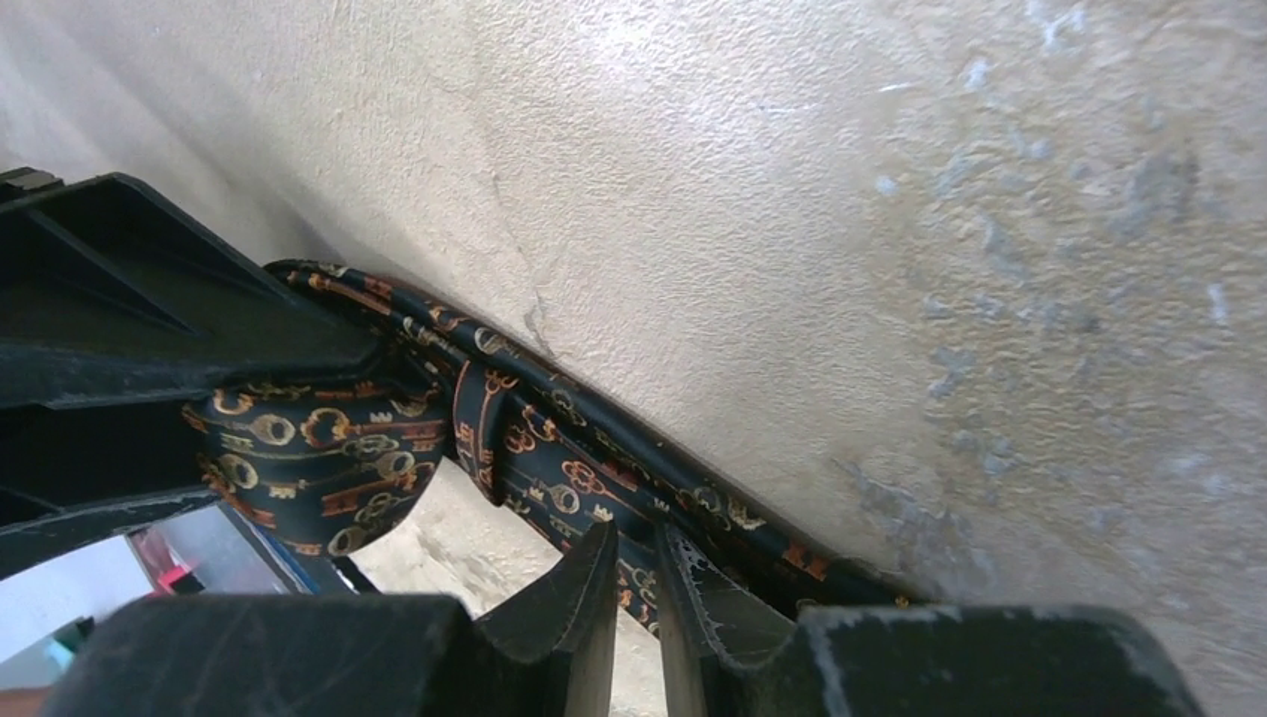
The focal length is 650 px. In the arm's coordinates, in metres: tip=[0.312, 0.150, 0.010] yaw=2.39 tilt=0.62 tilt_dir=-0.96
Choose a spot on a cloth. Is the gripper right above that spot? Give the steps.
Cloth: at (327, 448)
Going straight down, the gripper lands at: (635, 525)
Error right in the image ≈ -0.068 m
Error up in the image ≈ 0.010 m
Image right, in the arm's axes = (cos(yaw), sin(yaw)) = (cos(2.39), sin(2.39)) = (-0.731, 0.683)
Image up, in the arm's axes = (-sin(yaw), cos(yaw)) = (-0.683, -0.731)
Move = error right * image right + error up * image up = -0.068 * (-0.731, 0.683) + 0.010 * (-0.683, -0.731) = (0.043, -0.054) m
New position = tip + move = (0.312, 0.150) + (0.043, -0.054) = (0.355, 0.096) m
Length of the move = sqrt(0.043^2 + (-0.054)^2) = 0.069 m
Lined up (within 0.02 m)? 0.069 >= 0.02, so no
